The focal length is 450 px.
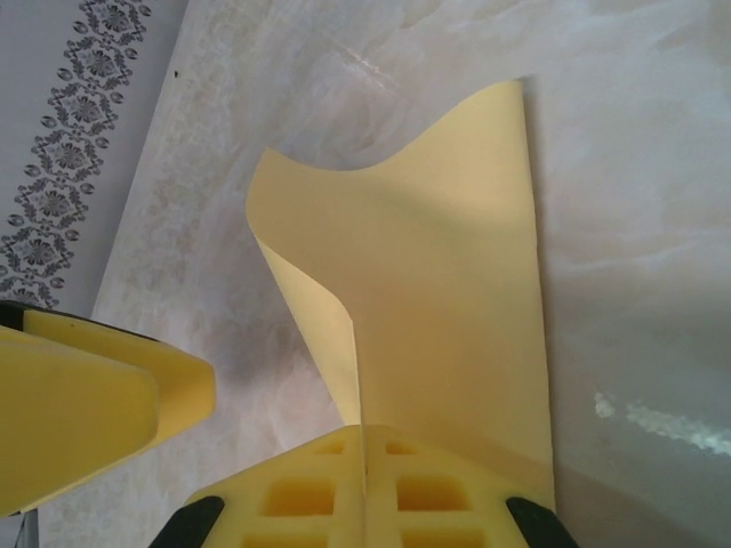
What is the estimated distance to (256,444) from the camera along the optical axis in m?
0.162

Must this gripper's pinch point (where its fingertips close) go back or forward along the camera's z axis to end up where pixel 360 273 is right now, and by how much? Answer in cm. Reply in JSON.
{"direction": "forward", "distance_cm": 3.6}

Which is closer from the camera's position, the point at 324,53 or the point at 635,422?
the point at 635,422

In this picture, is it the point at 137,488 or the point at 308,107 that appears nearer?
the point at 308,107

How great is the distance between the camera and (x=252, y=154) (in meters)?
0.237

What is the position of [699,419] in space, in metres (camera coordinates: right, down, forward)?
(0.051, 0.021, 0.068)

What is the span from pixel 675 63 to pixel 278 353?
140 millimetres

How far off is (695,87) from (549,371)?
58 millimetres

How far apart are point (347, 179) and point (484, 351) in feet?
0.263

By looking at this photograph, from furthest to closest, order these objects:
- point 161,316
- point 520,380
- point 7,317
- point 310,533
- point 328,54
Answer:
1. point 161,316
2. point 328,54
3. point 7,317
4. point 520,380
5. point 310,533

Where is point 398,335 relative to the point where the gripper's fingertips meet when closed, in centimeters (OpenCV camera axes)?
(0.7, -2.1, 2.0)

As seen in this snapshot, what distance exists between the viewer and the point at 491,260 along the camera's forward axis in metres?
0.101

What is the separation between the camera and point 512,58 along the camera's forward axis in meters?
0.115

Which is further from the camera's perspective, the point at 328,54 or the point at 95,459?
the point at 328,54

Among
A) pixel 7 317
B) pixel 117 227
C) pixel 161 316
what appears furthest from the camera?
pixel 117 227

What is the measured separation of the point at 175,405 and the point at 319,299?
0.050 m

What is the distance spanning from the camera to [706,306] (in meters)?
0.071

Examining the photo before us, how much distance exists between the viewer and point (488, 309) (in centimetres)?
9.8

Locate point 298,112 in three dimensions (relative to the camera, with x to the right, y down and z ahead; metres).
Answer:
(-0.031, -0.077, 0.207)

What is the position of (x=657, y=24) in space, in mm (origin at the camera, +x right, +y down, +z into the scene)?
(58, -50, 88)

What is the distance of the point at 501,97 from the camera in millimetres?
110

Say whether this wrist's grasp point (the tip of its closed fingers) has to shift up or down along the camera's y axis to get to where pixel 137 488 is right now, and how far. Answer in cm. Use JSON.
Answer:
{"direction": "down", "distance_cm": 8.1}

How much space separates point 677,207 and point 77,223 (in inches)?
23.05

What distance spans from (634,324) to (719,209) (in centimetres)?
2.3

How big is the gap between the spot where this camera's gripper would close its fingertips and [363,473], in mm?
24

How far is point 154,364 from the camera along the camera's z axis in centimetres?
11.8

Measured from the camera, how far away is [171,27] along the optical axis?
1.803 ft
